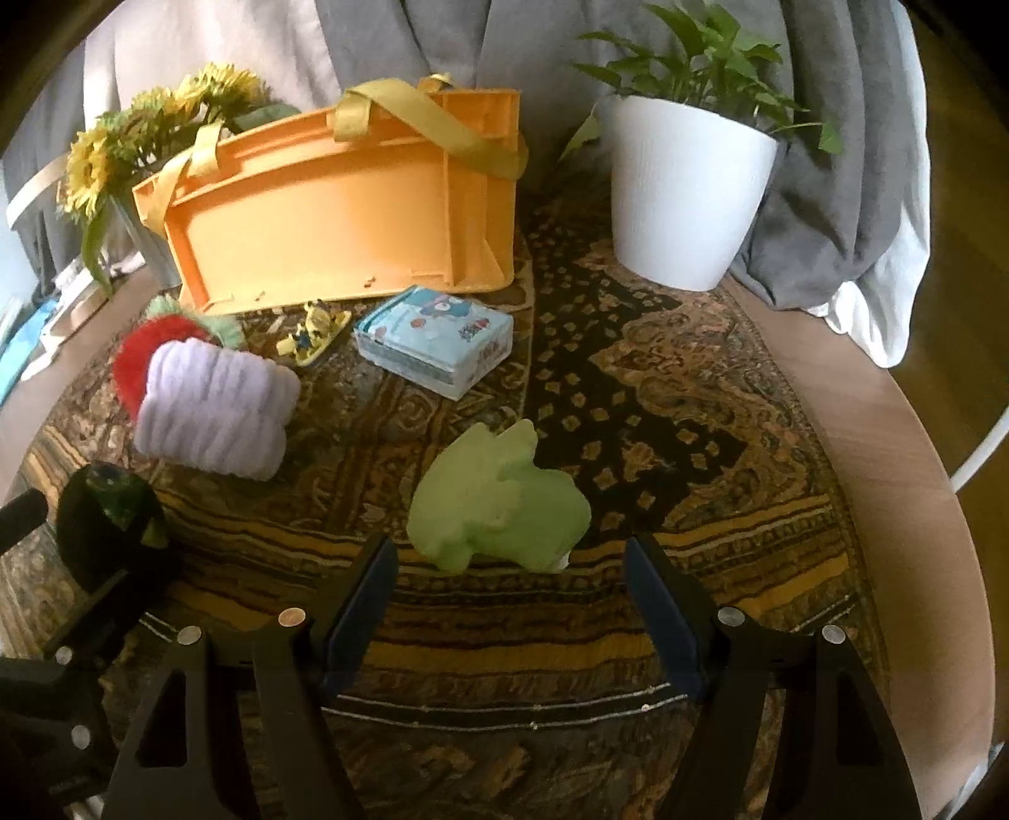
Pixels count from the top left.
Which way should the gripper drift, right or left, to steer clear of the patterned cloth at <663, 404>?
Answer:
left
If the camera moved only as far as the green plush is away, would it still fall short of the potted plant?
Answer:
yes
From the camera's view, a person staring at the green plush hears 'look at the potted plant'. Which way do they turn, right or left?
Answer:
right
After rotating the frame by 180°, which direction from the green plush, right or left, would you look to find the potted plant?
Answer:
left
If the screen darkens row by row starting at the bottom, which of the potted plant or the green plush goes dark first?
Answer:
the green plush
